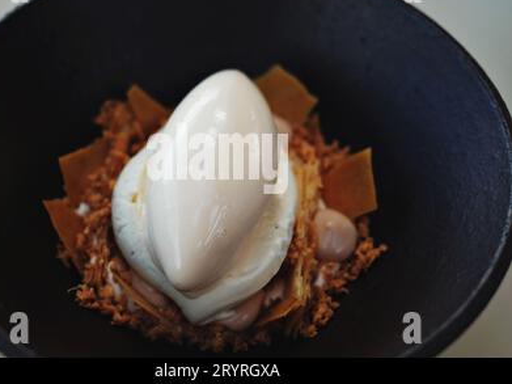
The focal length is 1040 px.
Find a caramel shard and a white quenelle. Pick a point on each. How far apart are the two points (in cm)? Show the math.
Caramel shard: pixel (351, 185), depth ≈ 28.2 cm
White quenelle: pixel (204, 211), depth ≈ 24.3 cm
Offset across the image ≈ 4.0 cm
Depth offset = 28.2 − 24.3 = 3.9 cm
Total distance = √(offset across the image² + depth offset²) = √(4.0² + 3.9²) = 5.6 cm
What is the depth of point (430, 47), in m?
0.274
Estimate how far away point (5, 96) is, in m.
0.270
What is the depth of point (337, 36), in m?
0.291
